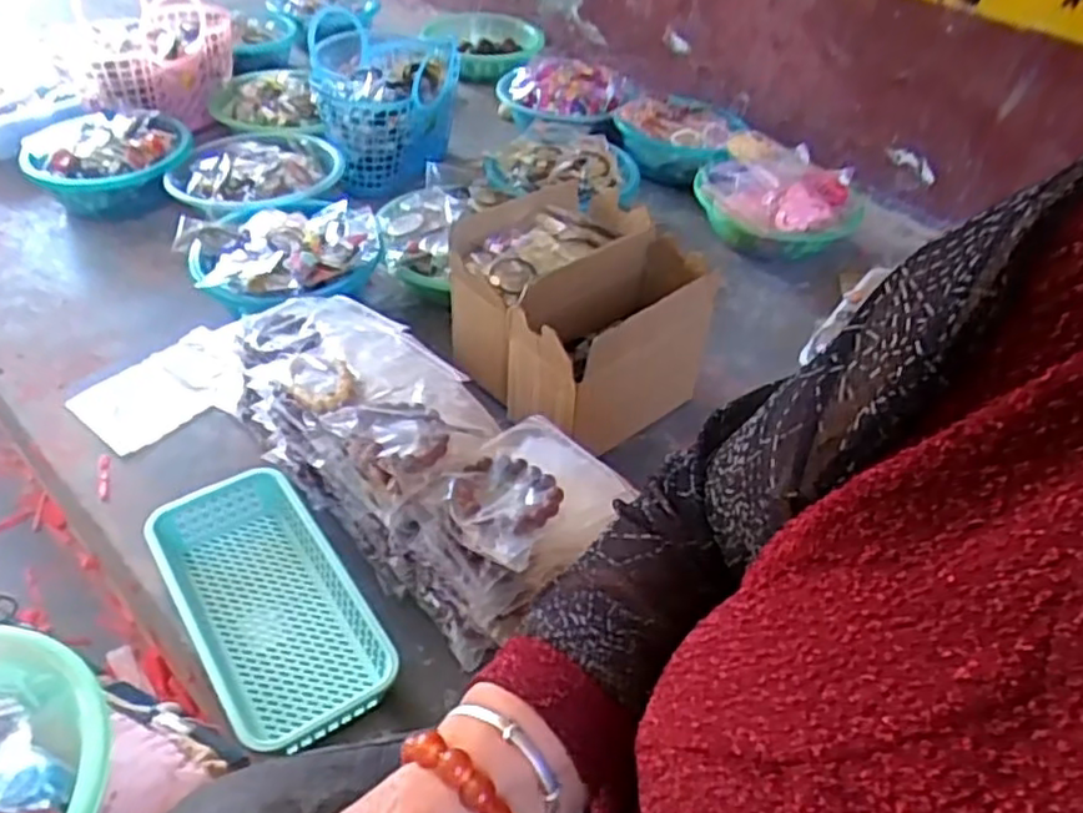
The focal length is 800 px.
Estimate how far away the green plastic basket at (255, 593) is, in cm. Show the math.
Endpoints: (217, 482), (333, 732)
True span ≈ 23.9 cm
Apparent span = √((333 − 217)² + (732 − 482)²) = 276 px
Distance = focal length × true span / apparent span = 800 × 23.9 / 276 = 69.3 cm
